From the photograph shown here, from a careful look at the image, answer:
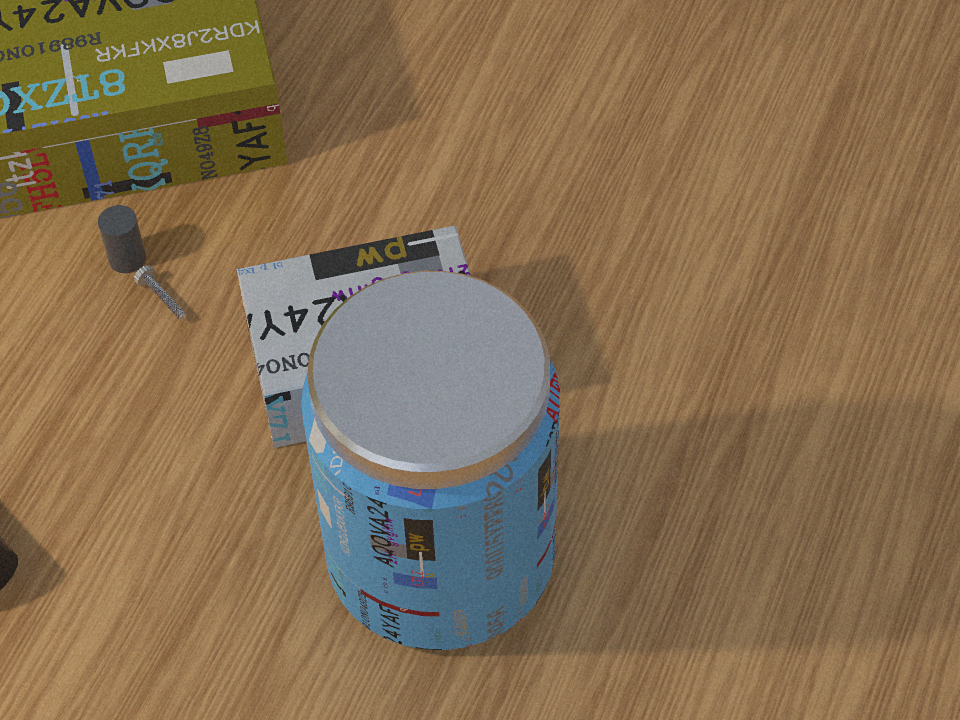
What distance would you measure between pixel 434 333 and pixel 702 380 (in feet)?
0.597

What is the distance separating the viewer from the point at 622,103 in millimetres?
922

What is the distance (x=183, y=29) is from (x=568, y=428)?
24.4 cm

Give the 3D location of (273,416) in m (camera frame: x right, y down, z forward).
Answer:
(-0.082, 0.022, 0.801)

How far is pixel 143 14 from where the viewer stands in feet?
2.896

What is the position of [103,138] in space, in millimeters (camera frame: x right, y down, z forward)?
(-161, -95, 863)

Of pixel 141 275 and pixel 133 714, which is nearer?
pixel 133 714

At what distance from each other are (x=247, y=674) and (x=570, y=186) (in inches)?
10.55

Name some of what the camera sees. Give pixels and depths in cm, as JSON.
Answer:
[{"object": "bolt", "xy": [149, 279], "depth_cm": 86.2}]

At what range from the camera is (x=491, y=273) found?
86.9 centimetres

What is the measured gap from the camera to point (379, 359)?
0.685m

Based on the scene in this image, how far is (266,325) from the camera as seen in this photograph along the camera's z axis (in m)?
0.806

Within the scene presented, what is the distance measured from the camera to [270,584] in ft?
2.577

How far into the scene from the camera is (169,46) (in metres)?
0.872

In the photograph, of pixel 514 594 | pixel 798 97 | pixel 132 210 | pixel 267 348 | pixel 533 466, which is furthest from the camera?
pixel 798 97

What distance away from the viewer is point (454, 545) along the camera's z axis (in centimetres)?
69.7

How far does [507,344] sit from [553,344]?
16.1cm

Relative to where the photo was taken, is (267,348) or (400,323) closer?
(400,323)
